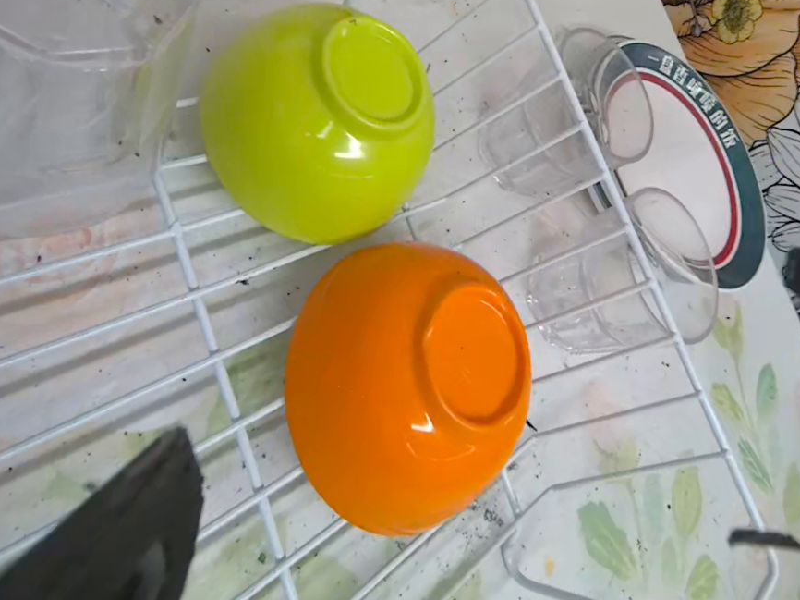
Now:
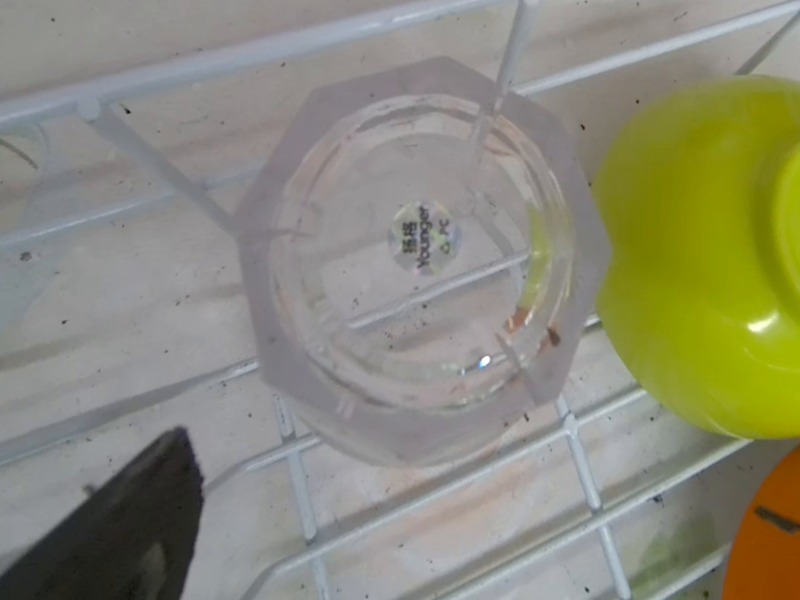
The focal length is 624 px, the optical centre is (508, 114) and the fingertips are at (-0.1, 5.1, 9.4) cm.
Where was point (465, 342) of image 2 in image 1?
[95, 24]
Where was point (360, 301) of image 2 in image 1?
out of view
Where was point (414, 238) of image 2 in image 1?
out of view
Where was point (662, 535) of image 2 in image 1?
[250, 324]
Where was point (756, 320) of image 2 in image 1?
[317, 132]
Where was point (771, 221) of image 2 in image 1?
[322, 61]
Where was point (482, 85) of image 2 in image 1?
out of view
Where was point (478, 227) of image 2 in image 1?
out of view
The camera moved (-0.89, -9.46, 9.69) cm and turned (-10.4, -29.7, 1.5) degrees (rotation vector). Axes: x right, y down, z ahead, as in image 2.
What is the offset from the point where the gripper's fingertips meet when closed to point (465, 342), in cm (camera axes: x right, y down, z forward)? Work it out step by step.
In image 1: (95, 24)
Lens distortion: small
With the camera's turn undone = (95, 24) rotated by (10.4, 29.7, -1.5) degrees = (457, -67)
Parallax in y = -67 - 342 = -409 px
Pixels from centre = -67 - 114 = -181 px
Depth = (focal length * move down - pixels from centre * move ahead) / parallax = (624 * (-9.46) - (-181) * 9.69) / (-409) = (-5903.04 - (-1753.89)) / (-409) = -4149.15 / (-409) = 10.1 cm
Right of the camera ~ -0.7 cm
Down from the camera ~ 3.5 cm
From the fingertips = (right, down, depth) - fingertips = (-0.7, 3.5, 10.1) - (-0.1, 5.1, 9.4) = (-0.6, -1.6, 0.7) cm
Between the fingers? maybe
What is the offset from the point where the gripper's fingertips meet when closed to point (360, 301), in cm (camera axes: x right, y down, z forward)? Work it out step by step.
In image 1: out of view, so can't triangulate
Depth by eye ~ 10.7 cm
Right of the camera ~ -2.5 cm
Down from the camera ~ 3.0 cm
From the fingertips = (right, down, depth) - fingertips = (-2.5, 3.0, 10.7) - (-0.1, 5.1, 9.4) = (-2.4, -2.1, 1.3) cm
Between the fingers? no
